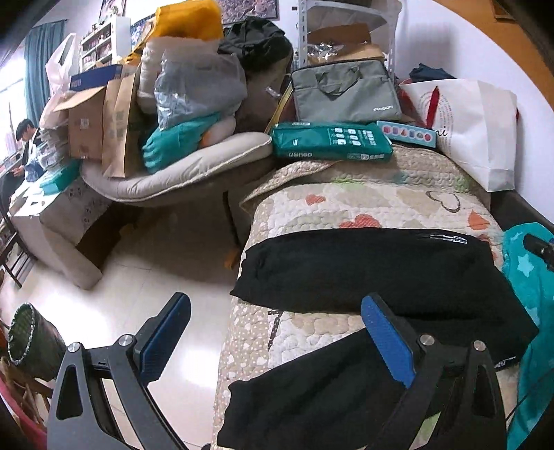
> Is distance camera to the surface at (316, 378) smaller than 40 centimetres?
yes
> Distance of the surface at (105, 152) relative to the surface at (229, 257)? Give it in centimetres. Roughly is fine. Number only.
59
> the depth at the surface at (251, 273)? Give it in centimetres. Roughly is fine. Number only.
35
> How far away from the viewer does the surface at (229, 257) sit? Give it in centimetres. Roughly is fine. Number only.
74
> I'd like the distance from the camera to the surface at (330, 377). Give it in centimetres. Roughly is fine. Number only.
21
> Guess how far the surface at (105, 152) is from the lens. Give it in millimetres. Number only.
501
